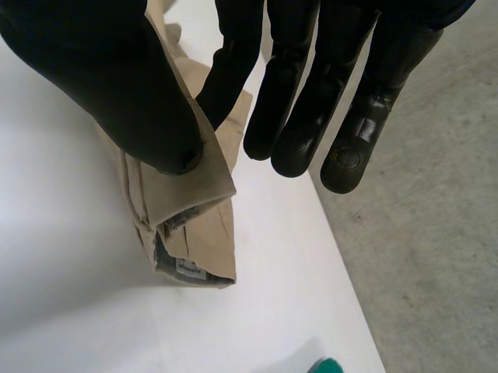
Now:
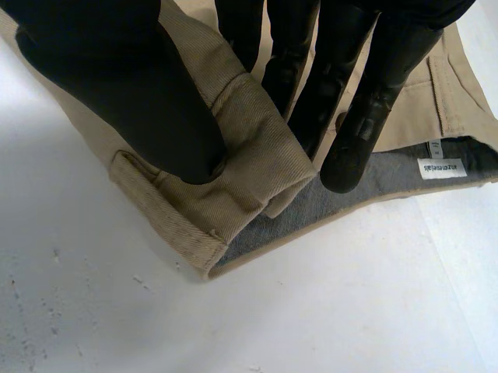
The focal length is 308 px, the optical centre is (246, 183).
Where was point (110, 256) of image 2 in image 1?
out of view
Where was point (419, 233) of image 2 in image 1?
[150, 361]
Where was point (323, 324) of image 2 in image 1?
out of view
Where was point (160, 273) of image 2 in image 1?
out of view
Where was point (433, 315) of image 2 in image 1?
out of view
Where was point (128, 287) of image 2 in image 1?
out of view
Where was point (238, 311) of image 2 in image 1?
out of view
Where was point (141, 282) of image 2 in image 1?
out of view
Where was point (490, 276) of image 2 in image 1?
out of view
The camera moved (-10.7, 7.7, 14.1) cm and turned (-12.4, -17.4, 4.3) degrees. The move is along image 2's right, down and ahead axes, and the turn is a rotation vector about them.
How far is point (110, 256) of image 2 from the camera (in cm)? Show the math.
In image 1: out of view, so can't triangulate
Estimated depth ≈ 11.8 cm
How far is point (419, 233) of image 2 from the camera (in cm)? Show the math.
In image 1: (150, 361)
Lens distortion: small
Without the rotation = (150, 361) rotated by (12.4, 17.4, -4.3) degrees = (260, 278)
Disparity in x = 260 − 419 = -159 px
Pixels from centre = 260 − 246 = 14 px
Depth = (focal length × move right − pixels from centre × move ahead) ÷ disparity = (308 × (-10.7) − 14 × 14.1) ÷ (-159) = (-3295.6 − 197.4) ÷ (-159) = -3493 ÷ (-159) = 22.0 cm
